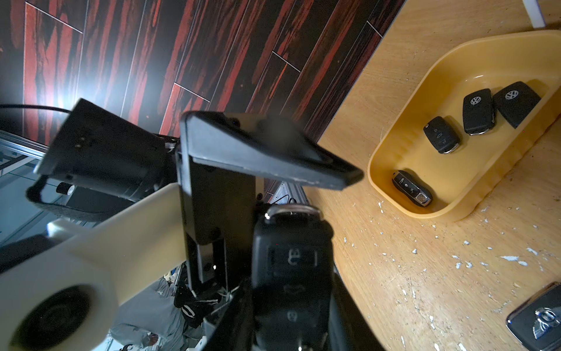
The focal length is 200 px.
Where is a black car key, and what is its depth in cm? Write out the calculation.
Location: (441, 134)
Opposite edges: (430, 121), (453, 150)
Size in pixels = √((453 − 430)² + (150 − 121)²) = 37 px
Physical size ≈ 6.2 cm
Distance from the camera = focal length × physical size ÷ size in pixels = 200 × 6.2 ÷ 37 = 33.5 cm
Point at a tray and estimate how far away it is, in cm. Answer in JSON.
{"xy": [489, 62], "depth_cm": 29.0}
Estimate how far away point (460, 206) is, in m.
0.241
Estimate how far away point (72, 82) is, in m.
0.563
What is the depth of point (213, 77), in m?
0.623
